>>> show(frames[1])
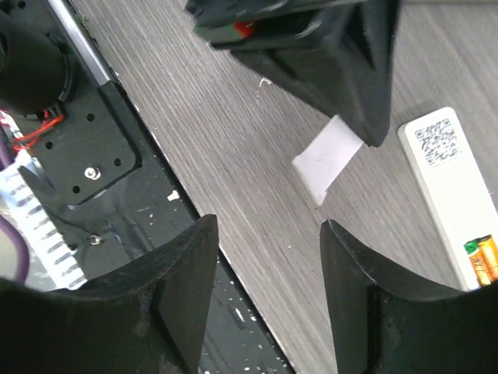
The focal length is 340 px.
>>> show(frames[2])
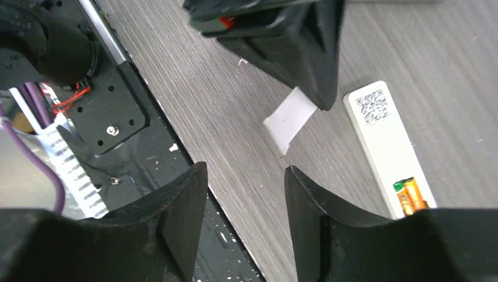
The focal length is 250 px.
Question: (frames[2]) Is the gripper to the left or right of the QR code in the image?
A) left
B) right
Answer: A) left

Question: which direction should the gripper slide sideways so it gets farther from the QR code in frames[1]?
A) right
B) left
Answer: B) left

